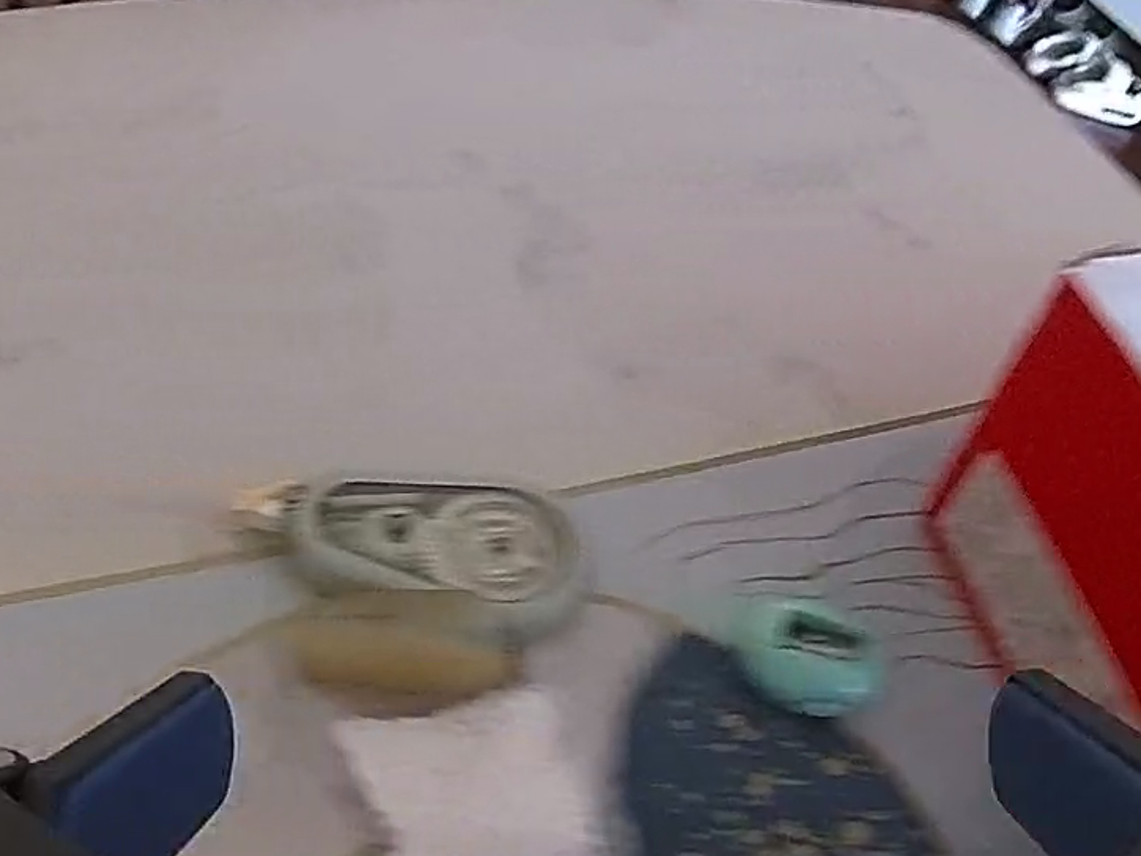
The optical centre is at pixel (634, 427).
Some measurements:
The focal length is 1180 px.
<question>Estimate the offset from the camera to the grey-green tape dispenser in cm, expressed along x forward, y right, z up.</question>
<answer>(31.2, -4.5, -3.6)</answer>
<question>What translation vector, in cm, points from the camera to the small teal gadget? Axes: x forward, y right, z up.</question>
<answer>(30.6, 5.1, -6.7)</answer>
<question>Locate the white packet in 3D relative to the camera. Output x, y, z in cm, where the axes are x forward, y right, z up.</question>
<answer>(26.4, -3.2, -9.4)</answer>
